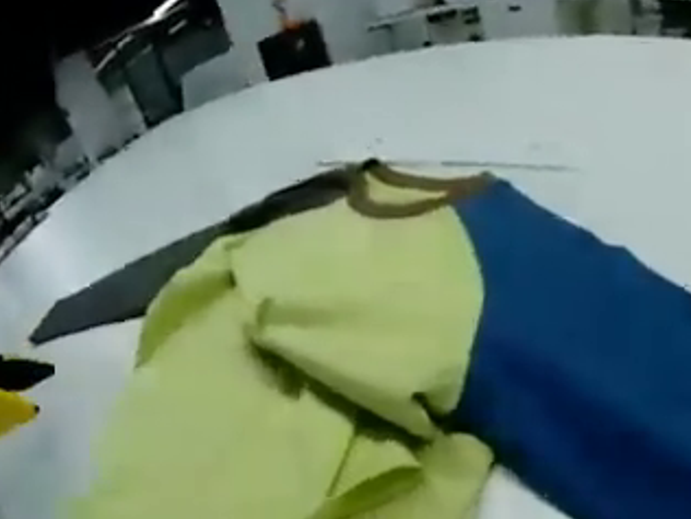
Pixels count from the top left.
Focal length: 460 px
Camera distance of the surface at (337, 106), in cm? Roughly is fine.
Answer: 75cm.
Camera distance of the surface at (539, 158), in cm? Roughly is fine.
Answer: 35cm.
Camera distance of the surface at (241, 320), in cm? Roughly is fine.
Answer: 31cm.
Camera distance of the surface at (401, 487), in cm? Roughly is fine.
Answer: 16cm.
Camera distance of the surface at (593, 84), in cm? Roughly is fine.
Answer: 48cm.
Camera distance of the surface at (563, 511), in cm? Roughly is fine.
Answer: 13cm.
